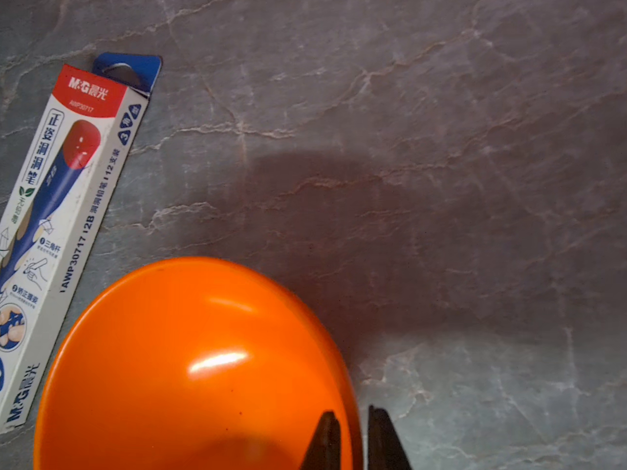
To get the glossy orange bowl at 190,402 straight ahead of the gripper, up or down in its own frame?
Down
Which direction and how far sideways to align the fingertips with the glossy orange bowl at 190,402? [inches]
Left 2.7 in
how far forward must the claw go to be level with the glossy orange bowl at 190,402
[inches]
1.3 in
